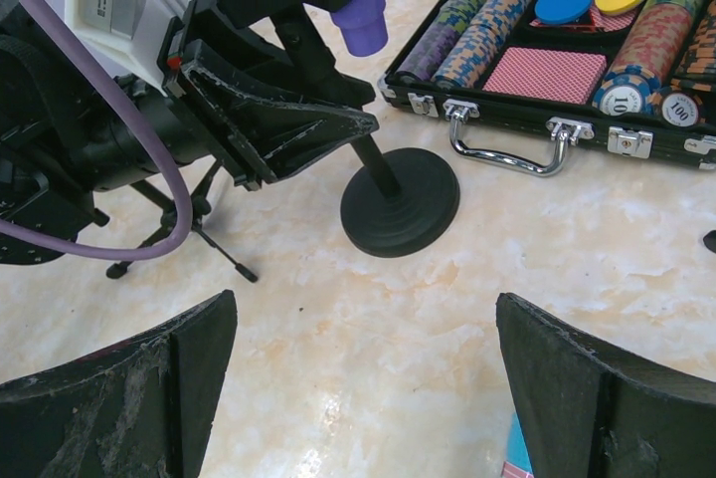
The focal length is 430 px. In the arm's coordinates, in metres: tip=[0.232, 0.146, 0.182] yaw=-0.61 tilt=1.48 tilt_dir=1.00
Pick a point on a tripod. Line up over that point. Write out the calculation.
Tripod: pixel (205, 209)
Spot straight below the gripper: (471, 412)
Error right in the image ≈ -0.252 m
Error up in the image ≈ 0.225 m
Image right, in the arm's axes = (cos(yaw), sin(yaw)) = (cos(-0.61), sin(-0.61)) = (0.820, -0.573)
Image up, in the arm's axes = (-sin(yaw), cos(yaw)) = (0.573, 0.820)
Move = error right × image right + error up × image up = -0.252 × (0.820, -0.573) + 0.225 × (0.573, 0.820) = (-0.078, 0.329) m
Goal = tip + move = (0.232, 0.146) + (-0.078, 0.329) = (0.154, 0.475) m
Distance to move = √((-0.078)² + 0.329²) = 0.338 m
Lined up before moving (within 0.02 m)? 0.338 ≥ 0.02, so no
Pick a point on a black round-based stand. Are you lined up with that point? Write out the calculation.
Black round-based stand: pixel (393, 224)
Spot straight below the gripper: (471, 412)
Error right in the image ≈ -0.043 m
Error up in the image ≈ 0.152 m
Image right, in the arm's axes = (cos(yaw), sin(yaw)) = (cos(-0.61), sin(-0.61)) = (0.820, -0.573)
Image up, in the arm's axes = (-sin(yaw), cos(yaw)) = (0.573, 0.820)
Move = error right × image right + error up × image up = -0.043 × (0.820, -0.573) + 0.152 × (0.573, 0.820) = (0.052, 0.149) m
Goal = tip + move = (0.232, 0.146) + (0.052, 0.149) = (0.284, 0.295) m
Distance to move = √(0.052² + 0.149²) = 0.158 m
Lined up (within 0.02 m)? 0.158 ≥ 0.02, so no
